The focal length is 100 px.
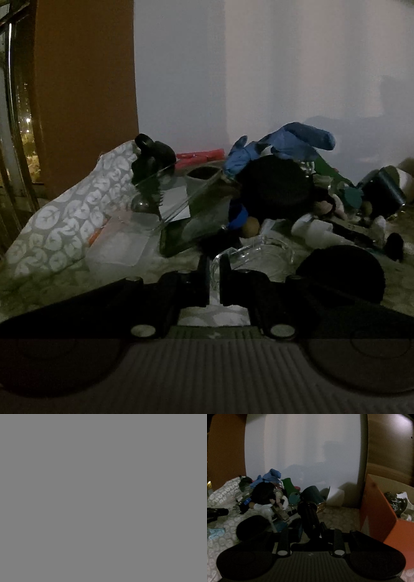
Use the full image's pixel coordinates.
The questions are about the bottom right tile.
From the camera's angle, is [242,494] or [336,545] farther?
[242,494]

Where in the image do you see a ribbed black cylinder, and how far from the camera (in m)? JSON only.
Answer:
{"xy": [309, 513], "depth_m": 0.130}

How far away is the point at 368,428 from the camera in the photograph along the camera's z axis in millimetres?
173

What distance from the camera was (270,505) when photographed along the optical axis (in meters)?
0.24

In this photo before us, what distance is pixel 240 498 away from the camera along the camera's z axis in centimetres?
26.9

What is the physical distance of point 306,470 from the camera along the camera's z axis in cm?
29.6

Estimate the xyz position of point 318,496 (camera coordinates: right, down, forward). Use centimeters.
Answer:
(1.5, -1.4, 23.1)

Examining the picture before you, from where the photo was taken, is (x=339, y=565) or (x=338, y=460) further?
(x=338, y=460)

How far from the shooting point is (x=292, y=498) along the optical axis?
250mm

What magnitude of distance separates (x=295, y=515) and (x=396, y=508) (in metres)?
0.23

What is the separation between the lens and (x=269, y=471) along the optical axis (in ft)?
0.85

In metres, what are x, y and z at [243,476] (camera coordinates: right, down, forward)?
(-0.313, -0.122, 0.356)

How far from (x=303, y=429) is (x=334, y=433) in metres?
0.10

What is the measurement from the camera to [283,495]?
24.8 centimetres

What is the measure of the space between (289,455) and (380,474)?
0.28 m

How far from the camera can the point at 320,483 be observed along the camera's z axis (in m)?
0.30

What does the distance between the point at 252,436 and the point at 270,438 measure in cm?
10.8

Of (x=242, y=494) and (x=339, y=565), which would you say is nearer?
(x=339, y=565)
